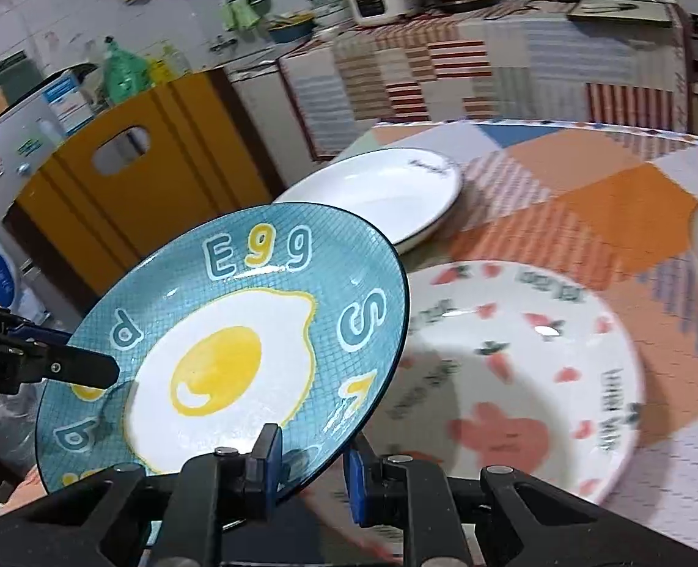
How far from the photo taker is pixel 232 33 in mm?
2096

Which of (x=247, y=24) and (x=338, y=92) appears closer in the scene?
(x=338, y=92)

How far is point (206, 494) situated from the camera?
74 mm

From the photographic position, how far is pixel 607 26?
0.874 meters

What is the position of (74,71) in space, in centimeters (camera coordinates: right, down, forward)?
(-78.3, -65.9, 106.8)

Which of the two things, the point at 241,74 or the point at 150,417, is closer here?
the point at 150,417

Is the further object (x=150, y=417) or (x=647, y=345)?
(x=647, y=345)

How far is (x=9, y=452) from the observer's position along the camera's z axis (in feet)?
3.712

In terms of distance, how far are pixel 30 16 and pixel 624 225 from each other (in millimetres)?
2535

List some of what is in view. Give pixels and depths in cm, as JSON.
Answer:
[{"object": "carrot-and-rabbit plate", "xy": [517, 376], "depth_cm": 25.2}]

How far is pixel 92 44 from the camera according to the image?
1.878m

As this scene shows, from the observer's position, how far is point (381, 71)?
1384 mm

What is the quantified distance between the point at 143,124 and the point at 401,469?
67.1 cm

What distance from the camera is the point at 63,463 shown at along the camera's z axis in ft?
0.520

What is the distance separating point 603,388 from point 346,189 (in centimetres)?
35.5

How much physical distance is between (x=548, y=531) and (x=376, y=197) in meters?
0.438

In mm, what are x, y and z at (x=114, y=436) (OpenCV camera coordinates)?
(-108, 69, 182)

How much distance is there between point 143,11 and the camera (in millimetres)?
2008
